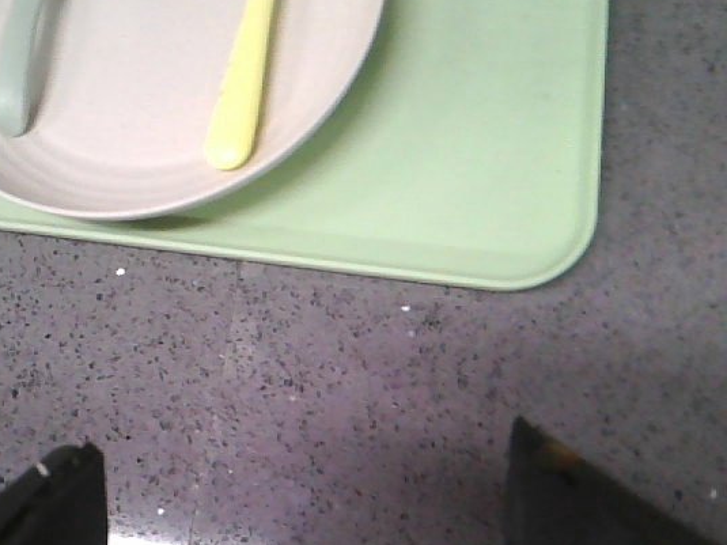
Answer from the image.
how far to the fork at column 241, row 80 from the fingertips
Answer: About 9.3 in.
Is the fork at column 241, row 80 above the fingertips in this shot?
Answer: Yes.
